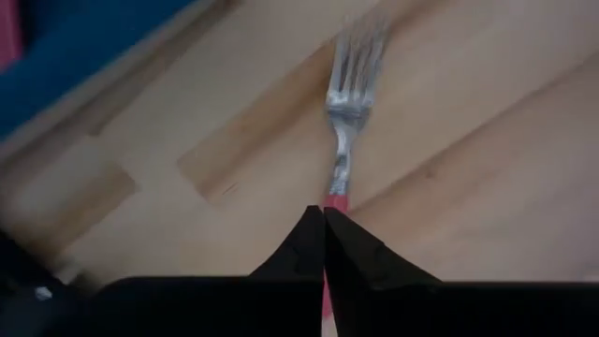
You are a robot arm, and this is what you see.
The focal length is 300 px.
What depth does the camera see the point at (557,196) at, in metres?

0.197 m

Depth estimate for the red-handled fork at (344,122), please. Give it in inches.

7.2 in

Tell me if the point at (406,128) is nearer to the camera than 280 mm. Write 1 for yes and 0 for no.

1

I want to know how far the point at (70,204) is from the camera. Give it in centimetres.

19.8 cm

